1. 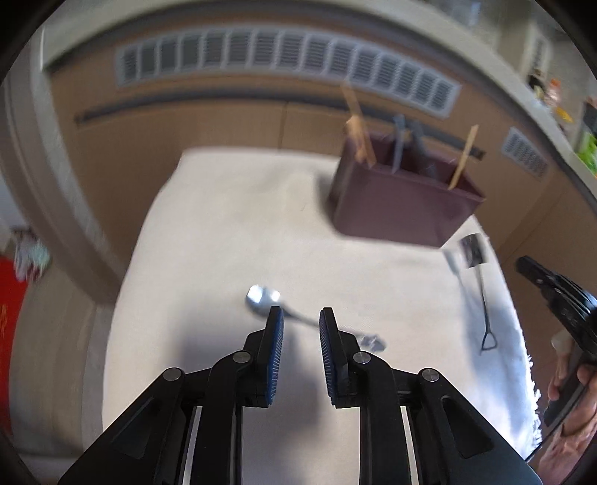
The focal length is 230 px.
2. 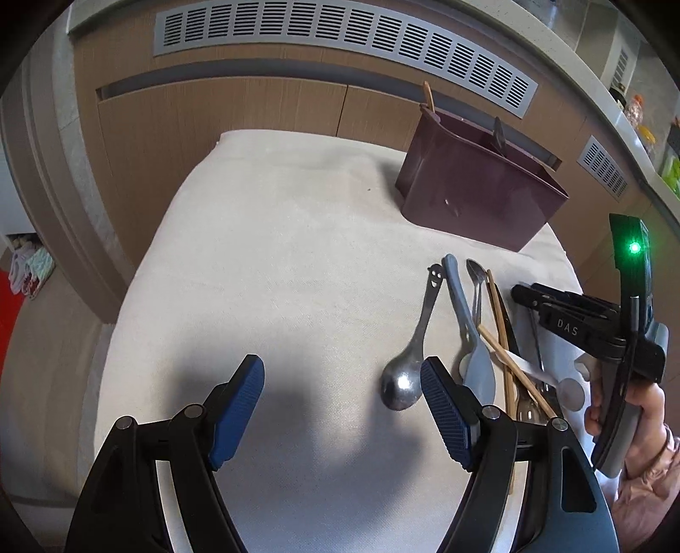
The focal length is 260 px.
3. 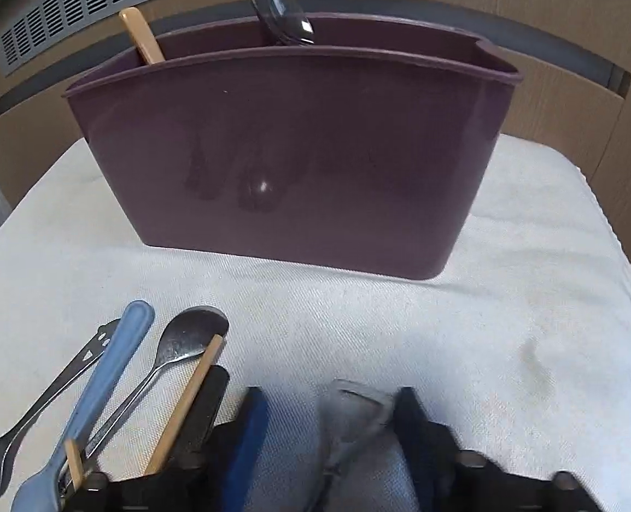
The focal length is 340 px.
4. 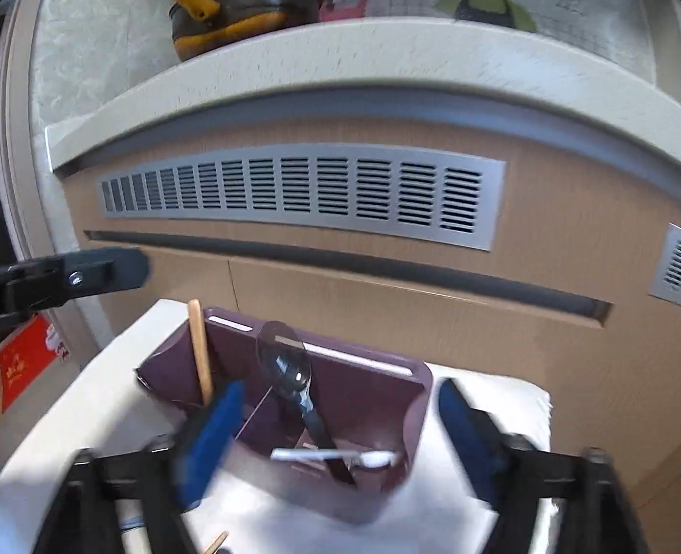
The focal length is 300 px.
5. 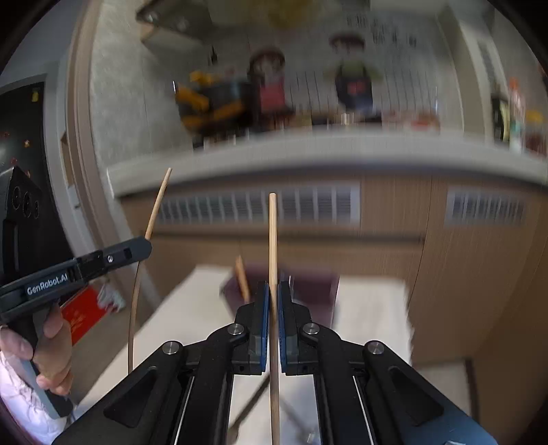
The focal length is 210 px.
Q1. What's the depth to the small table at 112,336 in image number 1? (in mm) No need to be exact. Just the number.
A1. 159

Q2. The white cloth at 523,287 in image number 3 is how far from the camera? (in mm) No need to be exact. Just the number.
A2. 147

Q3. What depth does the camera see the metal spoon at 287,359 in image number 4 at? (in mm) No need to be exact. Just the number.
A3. 181

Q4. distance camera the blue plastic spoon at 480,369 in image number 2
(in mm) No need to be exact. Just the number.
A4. 155

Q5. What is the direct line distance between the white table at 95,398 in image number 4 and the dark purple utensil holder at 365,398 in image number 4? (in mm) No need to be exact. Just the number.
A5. 329

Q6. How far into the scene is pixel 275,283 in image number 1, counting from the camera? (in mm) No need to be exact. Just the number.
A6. 223

